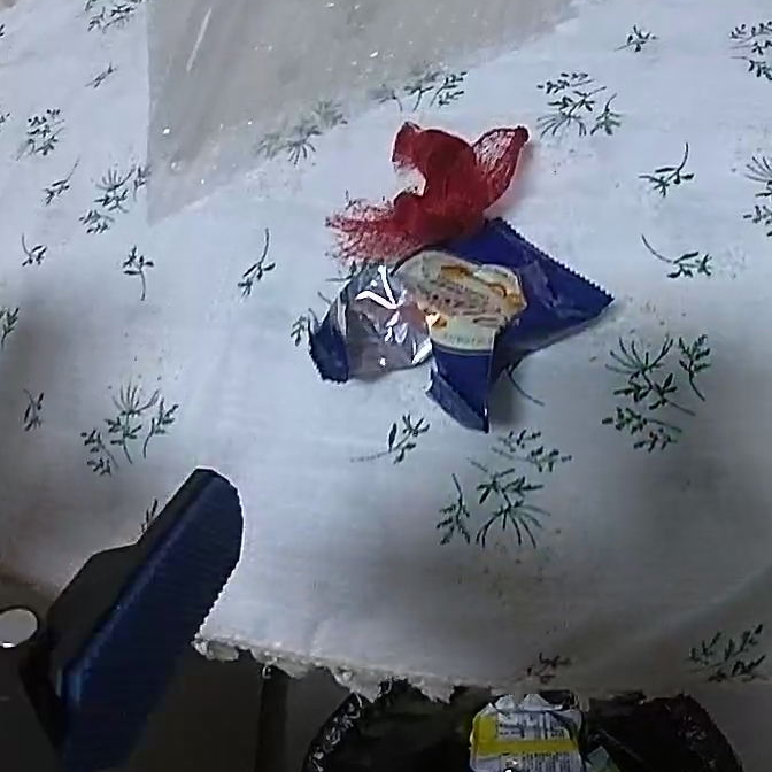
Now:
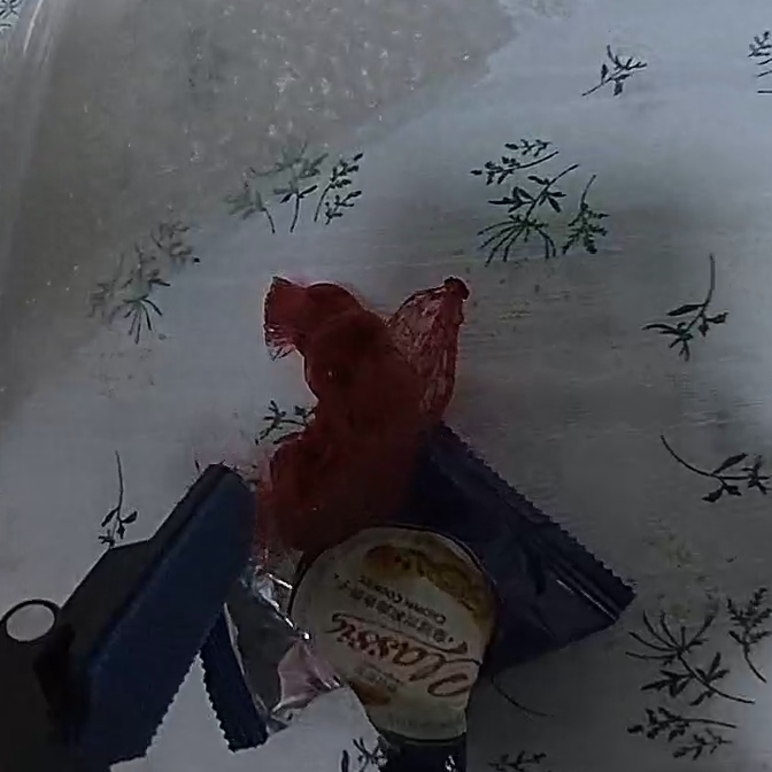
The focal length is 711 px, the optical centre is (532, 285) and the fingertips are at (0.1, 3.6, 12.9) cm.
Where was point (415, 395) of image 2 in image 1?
[487, 184]
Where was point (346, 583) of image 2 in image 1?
[427, 276]
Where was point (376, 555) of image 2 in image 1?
[448, 268]
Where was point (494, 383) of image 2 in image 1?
[537, 198]
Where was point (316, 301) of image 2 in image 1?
[429, 135]
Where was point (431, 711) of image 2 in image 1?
[473, 332]
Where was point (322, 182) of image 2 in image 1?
[437, 85]
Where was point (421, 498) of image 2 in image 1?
[481, 246]
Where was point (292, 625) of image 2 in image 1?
[388, 290]
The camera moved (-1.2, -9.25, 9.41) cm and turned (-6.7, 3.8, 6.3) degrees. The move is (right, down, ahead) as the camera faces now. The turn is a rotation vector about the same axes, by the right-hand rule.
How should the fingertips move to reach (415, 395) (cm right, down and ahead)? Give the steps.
Match in image 1: (487, 184)
Lens distortion: small
Corrected for the turn = (487, 184) rotated by (6.7, -3.8, -6.3) degrees = (422, 105)
Parallax in y = 105 - 395 = -290 px
Pixels from centre = 105 - 285 = -180 px
Depth = (focal length * move down - pixels from centre * move ahead) / parallax = (711 * (-9.25) - (-180) * 9.41) / (-290) = (-6576.75 - (-1693.8)) / (-290) = -4882.95 / (-290) = 16.8 cm
Right of the camera = (x - centre x) * depth / focal length = (415 - 532) * 16.8 / 711 = -2.8 cm
Down from the camera = (y - centre y) * depth / focal length = (395 - 285) * 16.8 / 711 = 2.6 cm
From the fingertips = (right, down, depth) - fingertips = (-2.8, 2.6, 16.8) - (0.1, 3.6, 12.9) = (-2.9, -1.0, 3.9) cm
Between the fingers? no
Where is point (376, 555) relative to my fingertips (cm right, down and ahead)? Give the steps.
Match in image 1: (448, 268)
Lens distortion: noticeable, but triangulation still works here
Corrected for the turn = (448, 268) rotated by (6.7, -3.8, -6.3) degrees = (393, 196)
Parallax in y = 196 - 555 = -359 px
Pixels from centre = 196 - 285 = -89 px
Depth = (focal length * move down - pixels from centre * move ahead) / parallax = (711 * (-9.25) - (-89) * 9.41) / (-359) = (-6576.75 - (-837.49)) / (-359) = -5739.26 / (-359) = 16.0 cm
Right of the camera ≈ -3.8 cm
Down from the camera ≈ 6.5 cm
From the fingertips = (right, down, depth) - fingertips = (-3.8, 6.5, 16.0) - (0.1, 3.6, 12.9) = (-3.9, 2.9, 3.1) cm
Between the fingers? no
